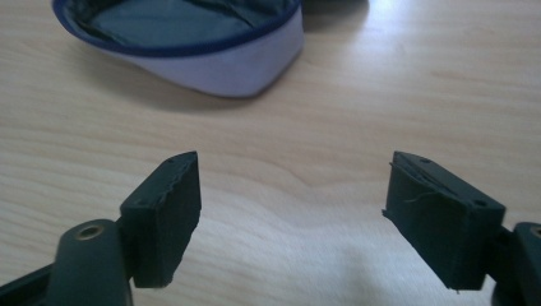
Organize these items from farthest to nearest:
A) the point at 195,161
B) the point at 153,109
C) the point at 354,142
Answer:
the point at 153,109
the point at 354,142
the point at 195,161

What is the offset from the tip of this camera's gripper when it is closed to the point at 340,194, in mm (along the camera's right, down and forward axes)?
(29, 16, 39)

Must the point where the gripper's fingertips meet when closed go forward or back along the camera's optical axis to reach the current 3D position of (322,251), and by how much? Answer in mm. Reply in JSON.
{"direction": "forward", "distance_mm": 22}

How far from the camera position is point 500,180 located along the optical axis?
14.8 centimetres

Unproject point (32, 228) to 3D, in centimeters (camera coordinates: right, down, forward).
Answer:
(-13.4, 4.3, 15.5)

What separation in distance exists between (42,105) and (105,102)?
0.054 m

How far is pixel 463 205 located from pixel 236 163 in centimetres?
12.4

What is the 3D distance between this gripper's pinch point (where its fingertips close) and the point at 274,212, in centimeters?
4.5

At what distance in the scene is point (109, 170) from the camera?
6.89 inches

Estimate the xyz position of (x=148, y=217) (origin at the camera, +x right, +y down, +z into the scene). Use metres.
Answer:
(-0.029, 0.015, 0.065)

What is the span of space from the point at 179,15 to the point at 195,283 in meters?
0.245

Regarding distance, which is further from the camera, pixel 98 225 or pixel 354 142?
pixel 354 142

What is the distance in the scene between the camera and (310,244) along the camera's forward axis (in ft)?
0.451

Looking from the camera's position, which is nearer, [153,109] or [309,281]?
[309,281]

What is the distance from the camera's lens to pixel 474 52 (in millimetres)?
209

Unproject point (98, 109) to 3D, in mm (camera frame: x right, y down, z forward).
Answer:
(-131, -33, 210)

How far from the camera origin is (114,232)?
0.205 ft

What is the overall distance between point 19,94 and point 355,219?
10.99 inches

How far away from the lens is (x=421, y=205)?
77mm

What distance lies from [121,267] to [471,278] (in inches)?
3.13

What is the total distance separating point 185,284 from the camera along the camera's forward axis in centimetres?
13.1

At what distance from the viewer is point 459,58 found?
207 millimetres

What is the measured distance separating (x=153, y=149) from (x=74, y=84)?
0.376ft

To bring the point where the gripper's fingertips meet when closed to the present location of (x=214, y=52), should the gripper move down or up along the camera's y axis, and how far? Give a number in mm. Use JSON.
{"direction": "up", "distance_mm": 67}

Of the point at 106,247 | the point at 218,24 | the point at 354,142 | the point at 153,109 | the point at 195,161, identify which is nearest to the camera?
the point at 106,247

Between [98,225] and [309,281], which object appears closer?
[98,225]

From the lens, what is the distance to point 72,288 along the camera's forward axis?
4.8cm
